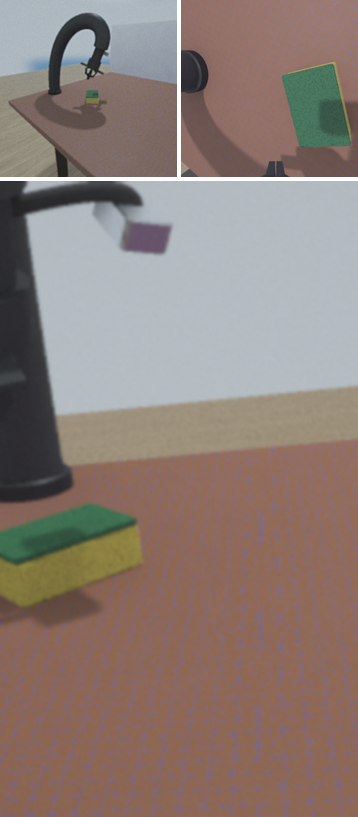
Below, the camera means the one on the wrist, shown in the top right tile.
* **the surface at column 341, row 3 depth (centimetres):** 21.3
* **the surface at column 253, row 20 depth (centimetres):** 27.5
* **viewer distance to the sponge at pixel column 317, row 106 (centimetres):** 21.6
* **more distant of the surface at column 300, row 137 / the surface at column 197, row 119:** surface at column 197, row 119
